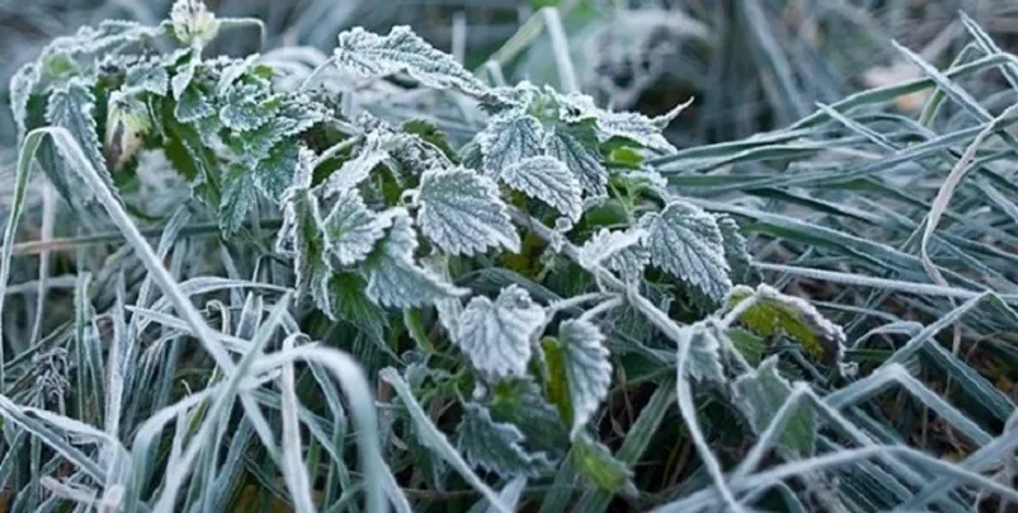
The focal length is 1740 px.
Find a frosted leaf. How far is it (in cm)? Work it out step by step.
Position in the image: (401, 59)
Endpoints: (338, 44), (486, 86)
Size in the image = √((486 − 338)² + (86 − 44)²) = 154 px
True size ≈ 5.0 cm
Distance = focal length × true size ÷ size in the image = 1740 × 5.0 ÷ 154 = 56.5 cm
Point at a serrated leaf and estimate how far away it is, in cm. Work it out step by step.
Position in the image: (306, 237)
Endpoints: (300, 148), (323, 311)
Size in the image = √((323 − 300)² + (311 − 148)²) = 165 px
True size ≈ 4.8 cm
Distance = focal length × true size ÷ size in the image = 1740 × 4.8 ÷ 165 = 50.6 cm
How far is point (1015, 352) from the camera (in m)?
0.561
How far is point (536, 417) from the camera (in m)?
0.478
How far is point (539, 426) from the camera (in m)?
0.479
